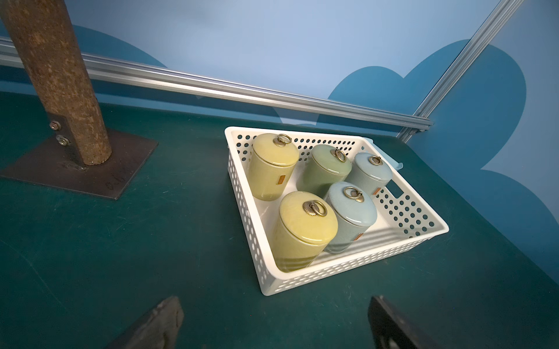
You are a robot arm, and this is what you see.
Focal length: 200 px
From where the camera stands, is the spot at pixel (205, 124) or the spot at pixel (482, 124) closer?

The spot at pixel (205, 124) is in front.

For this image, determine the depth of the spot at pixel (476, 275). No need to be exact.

Close to 15 inches.

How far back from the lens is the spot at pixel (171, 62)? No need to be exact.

The depth is 16 inches.

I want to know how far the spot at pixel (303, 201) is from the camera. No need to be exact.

It's 10 inches away.

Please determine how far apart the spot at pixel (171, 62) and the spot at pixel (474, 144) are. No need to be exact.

My estimate is 35 inches.

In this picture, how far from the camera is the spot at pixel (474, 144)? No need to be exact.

That's 24 inches.

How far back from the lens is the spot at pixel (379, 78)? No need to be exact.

I'd say 23 inches.

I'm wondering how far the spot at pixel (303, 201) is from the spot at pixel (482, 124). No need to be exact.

Roughly 28 inches in a straight line.

